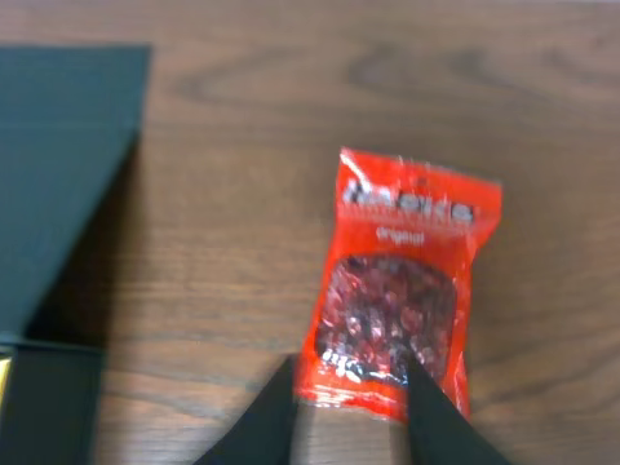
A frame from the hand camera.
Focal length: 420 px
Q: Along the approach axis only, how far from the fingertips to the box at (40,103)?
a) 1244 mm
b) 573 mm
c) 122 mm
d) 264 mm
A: d) 264 mm
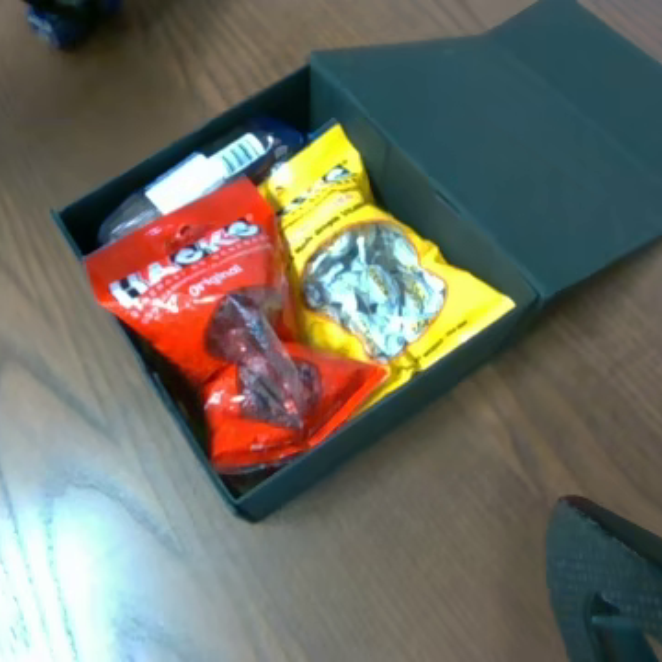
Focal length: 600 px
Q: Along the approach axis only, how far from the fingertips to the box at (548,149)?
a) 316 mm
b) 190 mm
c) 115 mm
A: a) 316 mm
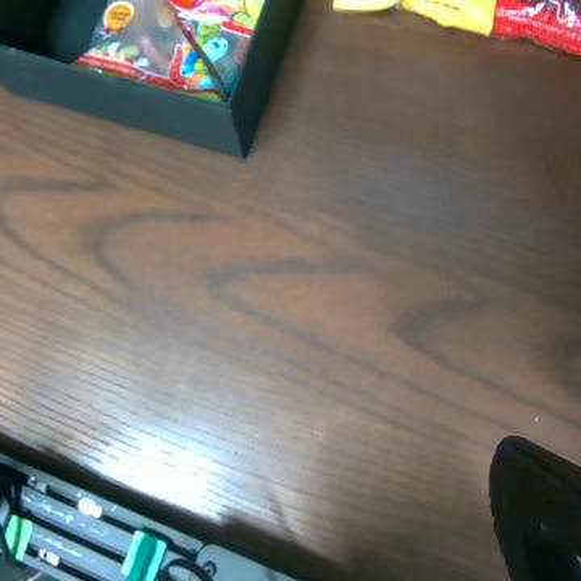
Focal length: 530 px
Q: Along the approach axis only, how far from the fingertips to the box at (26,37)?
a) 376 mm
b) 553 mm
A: a) 376 mm
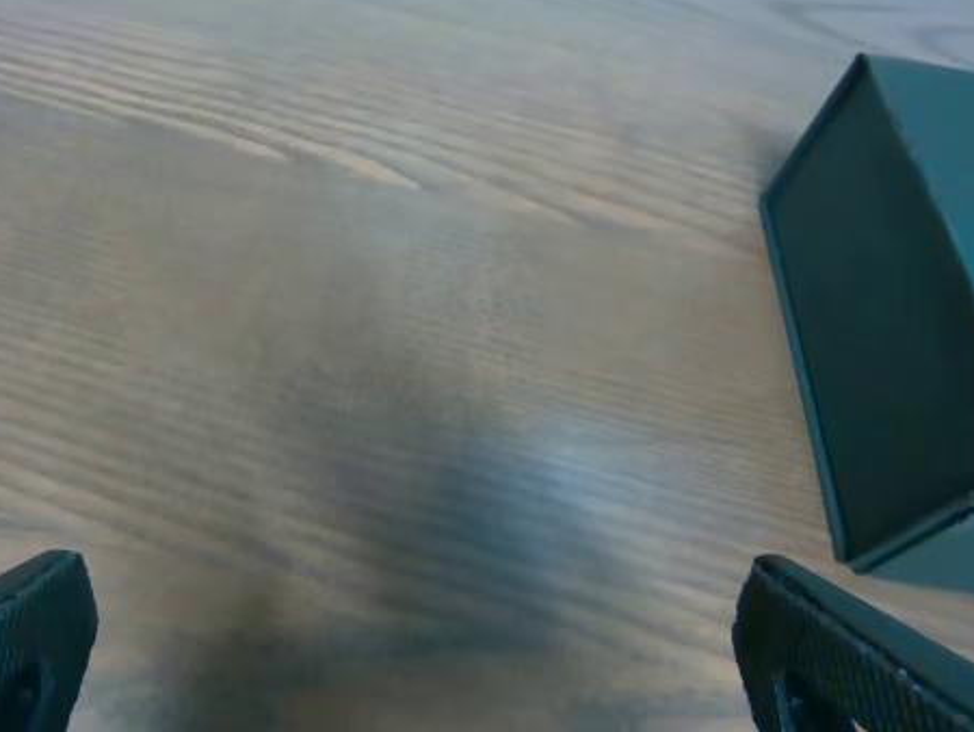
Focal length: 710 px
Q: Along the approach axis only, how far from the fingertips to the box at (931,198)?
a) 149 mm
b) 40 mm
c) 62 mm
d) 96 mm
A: a) 149 mm
